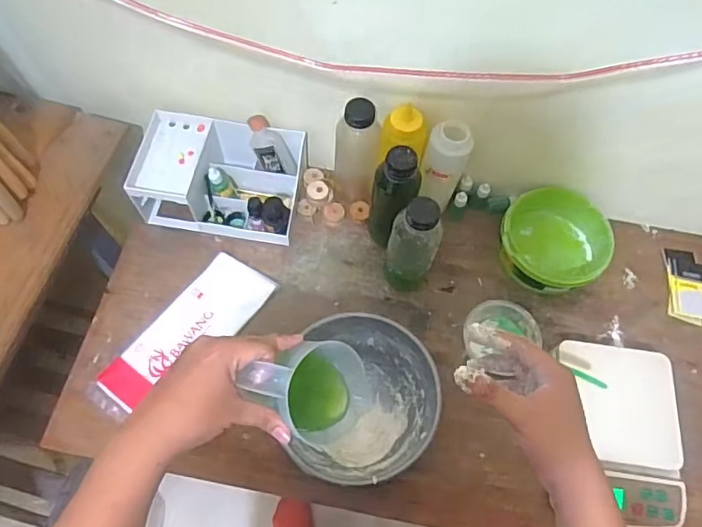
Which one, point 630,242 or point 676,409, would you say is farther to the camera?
point 630,242

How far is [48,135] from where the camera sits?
0.78 meters

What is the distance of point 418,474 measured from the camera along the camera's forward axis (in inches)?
26.26

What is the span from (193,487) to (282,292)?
32.54 inches

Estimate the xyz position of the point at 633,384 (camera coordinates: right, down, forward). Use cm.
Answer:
(37.1, 16.0, 68.7)

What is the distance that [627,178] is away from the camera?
33.84 inches

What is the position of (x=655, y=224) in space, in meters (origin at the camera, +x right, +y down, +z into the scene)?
(0.511, -0.066, 0.878)

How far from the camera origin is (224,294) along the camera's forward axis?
0.75 meters

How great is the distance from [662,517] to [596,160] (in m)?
0.54

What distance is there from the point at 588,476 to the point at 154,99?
745 millimetres

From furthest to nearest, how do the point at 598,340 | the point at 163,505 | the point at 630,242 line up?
the point at 163,505 > the point at 630,242 > the point at 598,340

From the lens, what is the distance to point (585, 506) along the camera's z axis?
1.344ft

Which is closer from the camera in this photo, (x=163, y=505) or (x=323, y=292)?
(x=323, y=292)

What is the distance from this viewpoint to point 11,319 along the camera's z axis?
65.4 cm

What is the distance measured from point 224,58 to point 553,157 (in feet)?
1.85

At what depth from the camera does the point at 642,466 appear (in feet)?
2.14

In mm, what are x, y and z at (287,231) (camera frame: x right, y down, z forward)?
(-94, -48, 774)

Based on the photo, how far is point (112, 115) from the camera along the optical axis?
865mm

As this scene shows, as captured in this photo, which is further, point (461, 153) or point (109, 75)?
point (109, 75)

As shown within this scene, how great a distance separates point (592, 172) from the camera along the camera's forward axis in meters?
0.89

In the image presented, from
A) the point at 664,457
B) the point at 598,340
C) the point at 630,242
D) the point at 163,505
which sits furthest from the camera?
the point at 163,505

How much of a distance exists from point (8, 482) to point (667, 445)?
1.14 metres

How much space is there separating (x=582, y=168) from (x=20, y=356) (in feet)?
3.86
